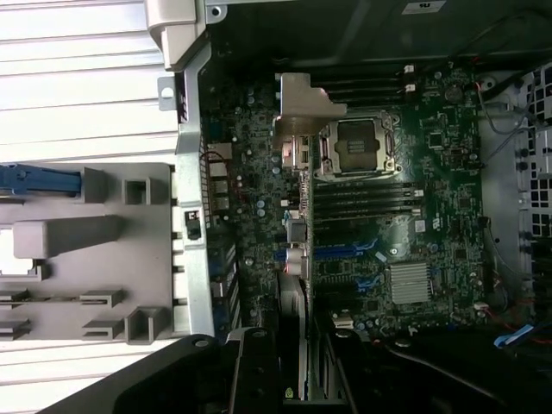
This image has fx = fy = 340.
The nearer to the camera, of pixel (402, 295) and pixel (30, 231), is pixel (30, 231).
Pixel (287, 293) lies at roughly 0.15 m from the camera.
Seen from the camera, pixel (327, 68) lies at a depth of 0.38 m.
